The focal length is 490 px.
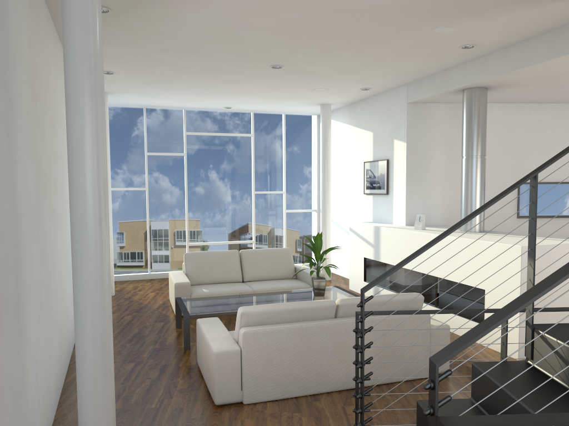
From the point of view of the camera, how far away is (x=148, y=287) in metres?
6.43

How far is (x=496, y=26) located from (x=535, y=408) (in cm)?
277

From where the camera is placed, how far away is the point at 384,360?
317 cm

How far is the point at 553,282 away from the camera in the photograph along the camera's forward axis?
1.22 metres

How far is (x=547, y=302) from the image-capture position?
12.0ft

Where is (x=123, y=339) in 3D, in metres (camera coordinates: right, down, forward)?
(-1.37, 0.97, 4.18)

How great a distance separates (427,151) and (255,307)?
3.33 metres

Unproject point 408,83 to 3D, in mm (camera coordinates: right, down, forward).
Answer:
(1351, -1552, 5360)

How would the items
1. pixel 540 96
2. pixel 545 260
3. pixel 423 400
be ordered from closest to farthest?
pixel 423 400
pixel 545 260
pixel 540 96

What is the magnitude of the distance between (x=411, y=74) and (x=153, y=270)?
438 cm

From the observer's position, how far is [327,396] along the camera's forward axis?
3.01 meters

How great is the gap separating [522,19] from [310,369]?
8.91 ft

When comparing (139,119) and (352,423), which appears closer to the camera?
(352,423)

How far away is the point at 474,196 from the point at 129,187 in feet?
14.9

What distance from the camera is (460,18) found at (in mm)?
3310

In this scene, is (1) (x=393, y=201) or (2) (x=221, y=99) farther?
(2) (x=221, y=99)

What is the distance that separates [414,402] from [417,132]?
11.0 ft

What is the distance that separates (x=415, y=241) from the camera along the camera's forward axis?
4804 mm

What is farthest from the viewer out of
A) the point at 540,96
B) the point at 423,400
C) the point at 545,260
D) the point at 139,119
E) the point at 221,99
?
the point at 139,119

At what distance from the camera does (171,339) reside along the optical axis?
4.18 metres

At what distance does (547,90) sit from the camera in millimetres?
4767

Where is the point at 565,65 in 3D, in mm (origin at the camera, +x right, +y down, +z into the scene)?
(2160, -1233, 3787)

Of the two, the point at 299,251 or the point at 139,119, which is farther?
the point at 299,251
